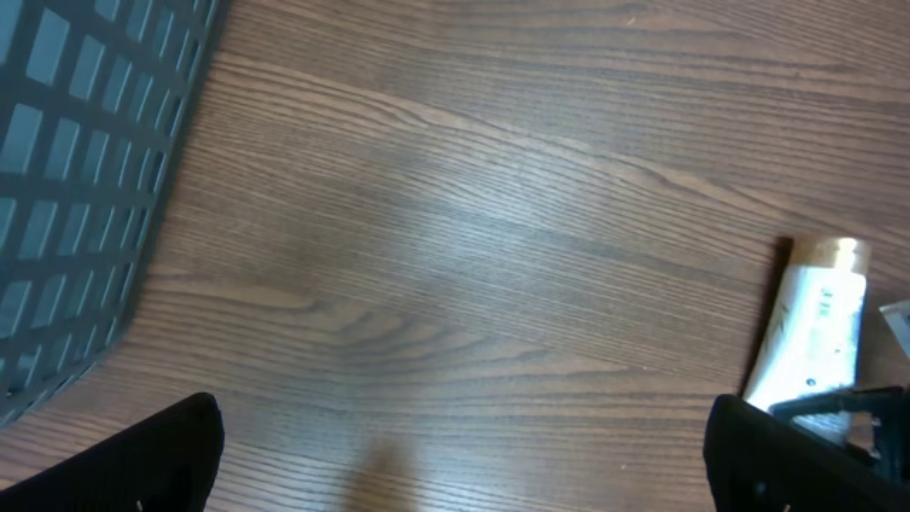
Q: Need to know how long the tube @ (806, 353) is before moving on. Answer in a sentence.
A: The object referred to as the tube @ (806, 353) is roughly 0.128 m long.
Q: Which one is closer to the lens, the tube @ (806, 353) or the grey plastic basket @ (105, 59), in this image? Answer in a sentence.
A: The nearer to the camera, of the tube @ (806, 353) and the grey plastic basket @ (105, 59), is the grey plastic basket.
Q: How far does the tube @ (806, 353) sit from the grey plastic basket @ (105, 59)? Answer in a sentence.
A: The grey plastic basket @ (105, 59) and the tube @ (806, 353) sit about 0.472 m from each other.
